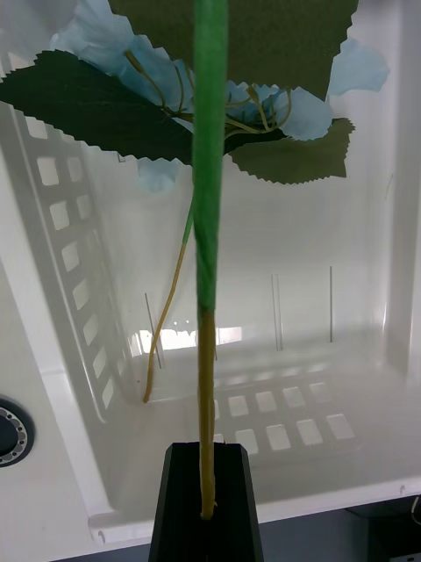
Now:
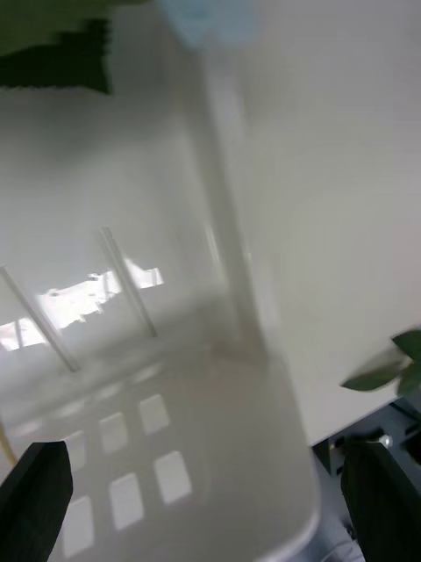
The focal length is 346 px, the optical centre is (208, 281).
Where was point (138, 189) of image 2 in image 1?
[356, 249]
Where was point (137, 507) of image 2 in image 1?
[317, 437]
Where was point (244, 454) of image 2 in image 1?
[391, 425]
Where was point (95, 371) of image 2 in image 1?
[290, 354]
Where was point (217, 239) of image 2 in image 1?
[391, 289]
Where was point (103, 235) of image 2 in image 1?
[329, 270]
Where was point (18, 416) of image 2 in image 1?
[237, 370]
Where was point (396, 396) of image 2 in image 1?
out of view
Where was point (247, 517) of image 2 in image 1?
[396, 457]
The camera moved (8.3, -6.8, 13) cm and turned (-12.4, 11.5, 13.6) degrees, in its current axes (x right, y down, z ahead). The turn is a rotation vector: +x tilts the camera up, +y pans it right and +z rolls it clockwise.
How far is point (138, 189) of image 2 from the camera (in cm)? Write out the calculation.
In image 1: (356, 249)
Lens distortion: small
With the camera's turn undone = (356, 249) rotated by (12.4, -11.5, -13.6) degrees = (265, 149)
Parallax in x = 265 - 138 = 127 px
Pixels from centre = 265 - 208 = 57 px
Depth = (focal length * move right - pixels from centre * move ahead) / parallax = (346 * 8.3 - 57 * 13) / 127 = (2871.8 - 741) / 127 = 2130.8 / 127 = 16.8 cm
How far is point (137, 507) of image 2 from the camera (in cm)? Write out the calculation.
In image 1: (317, 437)
Lens distortion: too large to triangulate
Depth by eye: about 16.8 cm
